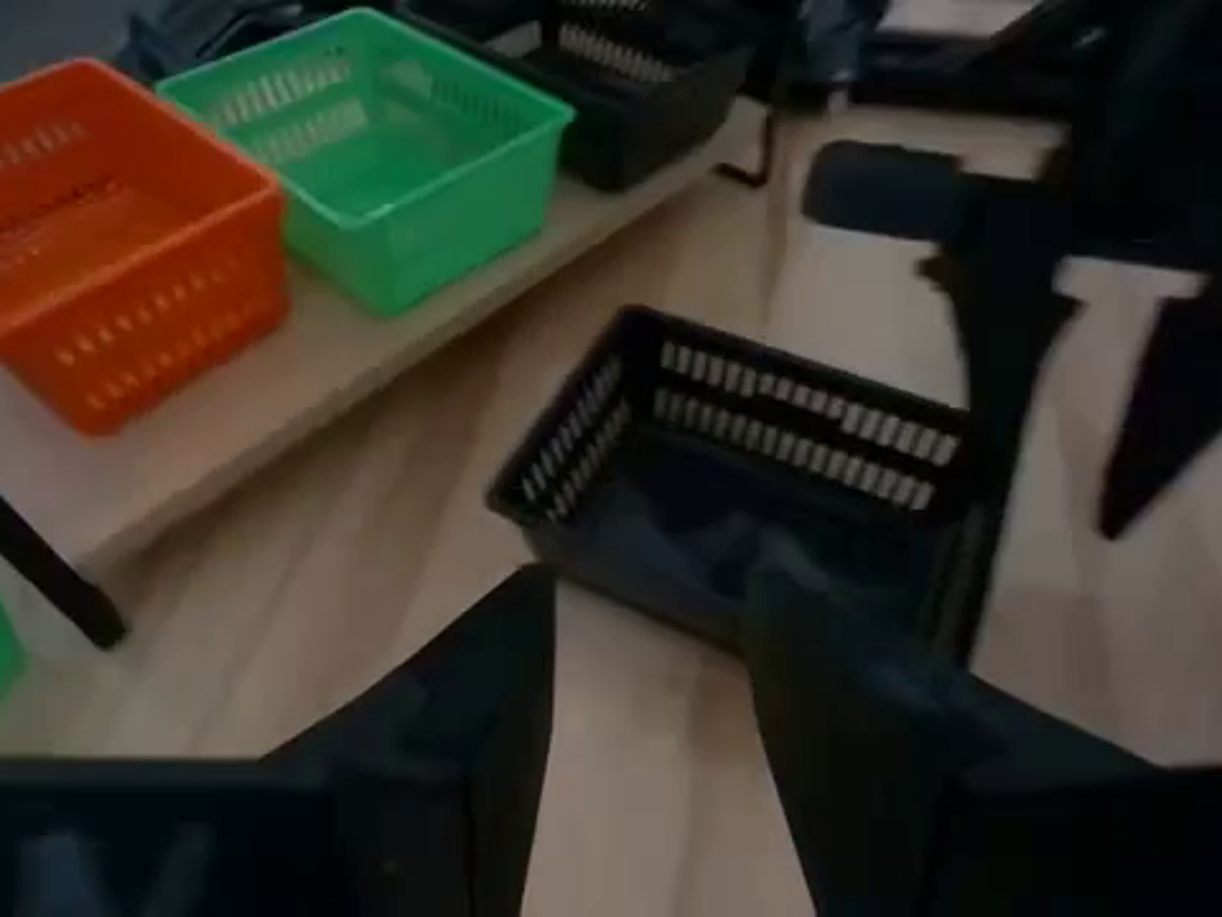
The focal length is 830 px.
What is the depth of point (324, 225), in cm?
30.2
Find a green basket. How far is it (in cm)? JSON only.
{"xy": [406, 138], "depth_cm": 42.9}
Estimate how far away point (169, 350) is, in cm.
29.7
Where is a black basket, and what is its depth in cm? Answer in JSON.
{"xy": [721, 462], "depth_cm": 34.7}
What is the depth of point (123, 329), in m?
0.274
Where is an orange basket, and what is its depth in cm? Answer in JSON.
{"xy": [77, 225], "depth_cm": 36.0}
